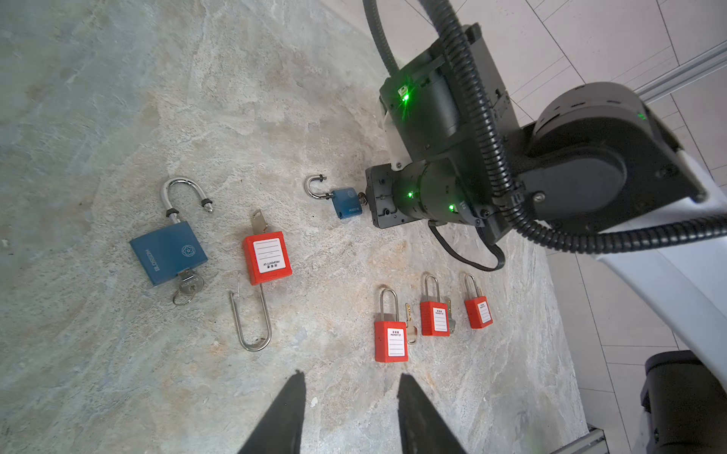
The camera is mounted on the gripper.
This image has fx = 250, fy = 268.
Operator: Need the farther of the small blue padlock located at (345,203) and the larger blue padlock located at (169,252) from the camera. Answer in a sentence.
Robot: The small blue padlock lies farther out.
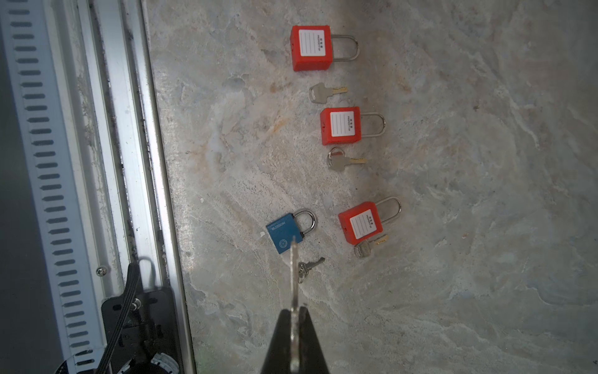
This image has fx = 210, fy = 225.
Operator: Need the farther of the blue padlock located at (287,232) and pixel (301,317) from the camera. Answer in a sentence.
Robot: The blue padlock located at (287,232) lies farther out.
